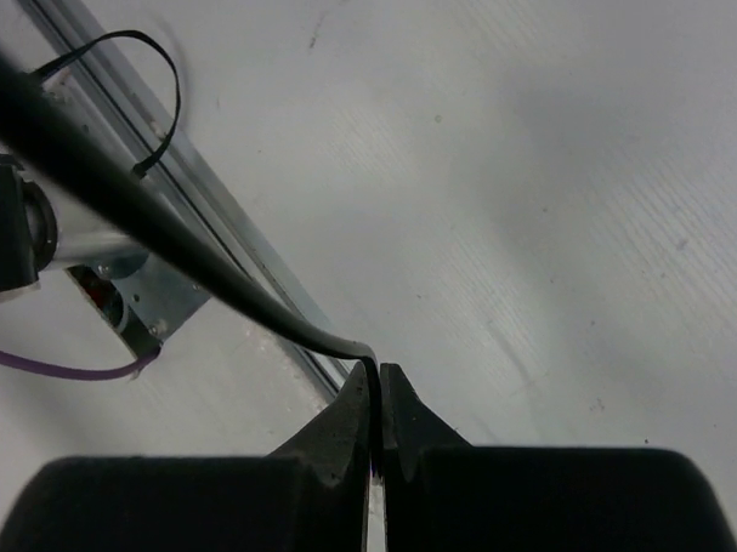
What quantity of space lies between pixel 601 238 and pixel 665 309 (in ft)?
0.187

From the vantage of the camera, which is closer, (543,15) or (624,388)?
(543,15)

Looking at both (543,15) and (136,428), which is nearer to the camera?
(543,15)

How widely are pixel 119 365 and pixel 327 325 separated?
200 mm

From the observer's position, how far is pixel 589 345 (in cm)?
29.4

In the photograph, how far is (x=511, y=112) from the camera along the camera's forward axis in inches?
11.05

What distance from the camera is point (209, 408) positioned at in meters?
0.390

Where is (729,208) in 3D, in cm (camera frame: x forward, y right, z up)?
(25.6, 19.8, 3.7)

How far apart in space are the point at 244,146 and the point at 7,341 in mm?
312

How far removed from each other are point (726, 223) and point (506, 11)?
0.561 ft

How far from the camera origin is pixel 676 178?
261mm

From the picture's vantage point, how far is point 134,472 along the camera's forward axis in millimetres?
33

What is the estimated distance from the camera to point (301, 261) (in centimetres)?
34.3

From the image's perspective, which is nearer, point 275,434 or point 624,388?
point 624,388

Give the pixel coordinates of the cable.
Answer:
[166, 233]

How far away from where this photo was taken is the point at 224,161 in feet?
1.133

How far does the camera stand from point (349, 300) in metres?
0.338

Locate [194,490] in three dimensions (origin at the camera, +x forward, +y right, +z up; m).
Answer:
(0.032, -0.012, -0.014)
